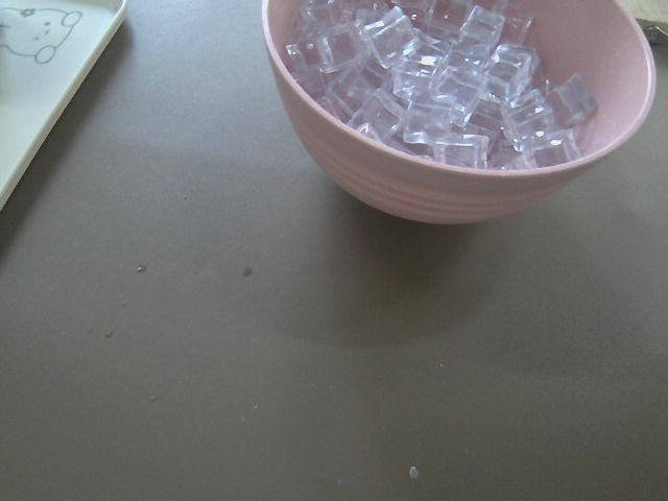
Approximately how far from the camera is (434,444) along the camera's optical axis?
0.24m

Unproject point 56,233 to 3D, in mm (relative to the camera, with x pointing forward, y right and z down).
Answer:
(283, -162, -12)

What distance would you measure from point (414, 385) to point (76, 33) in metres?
0.35

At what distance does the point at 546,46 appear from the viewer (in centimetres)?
31.7

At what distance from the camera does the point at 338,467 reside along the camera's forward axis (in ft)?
0.77

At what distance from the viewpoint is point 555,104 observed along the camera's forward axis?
0.28m

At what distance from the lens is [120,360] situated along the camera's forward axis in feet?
0.82

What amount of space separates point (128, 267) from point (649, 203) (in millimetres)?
340

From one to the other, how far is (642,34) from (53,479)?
14.60 inches

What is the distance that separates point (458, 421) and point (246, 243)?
0.15m

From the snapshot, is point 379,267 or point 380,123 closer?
point 380,123

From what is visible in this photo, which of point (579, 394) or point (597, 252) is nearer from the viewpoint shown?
point (579, 394)

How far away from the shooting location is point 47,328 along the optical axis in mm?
255

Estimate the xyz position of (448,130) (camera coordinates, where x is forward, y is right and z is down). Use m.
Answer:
(0.268, 0.063, -0.068)

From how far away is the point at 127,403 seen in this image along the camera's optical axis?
0.788 ft

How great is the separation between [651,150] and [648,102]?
15.0 cm

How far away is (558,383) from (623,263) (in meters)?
0.10

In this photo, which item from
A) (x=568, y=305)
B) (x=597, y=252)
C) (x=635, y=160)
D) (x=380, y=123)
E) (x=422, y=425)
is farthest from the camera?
(x=635, y=160)

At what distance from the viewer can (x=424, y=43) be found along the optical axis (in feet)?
0.96

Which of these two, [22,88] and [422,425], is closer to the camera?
[422,425]

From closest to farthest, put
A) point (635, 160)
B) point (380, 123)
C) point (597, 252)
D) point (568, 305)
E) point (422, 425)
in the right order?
point (422, 425), point (380, 123), point (568, 305), point (597, 252), point (635, 160)

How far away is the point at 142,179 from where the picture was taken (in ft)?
1.01

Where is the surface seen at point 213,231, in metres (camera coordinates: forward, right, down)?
(0.294, -0.073, -0.013)
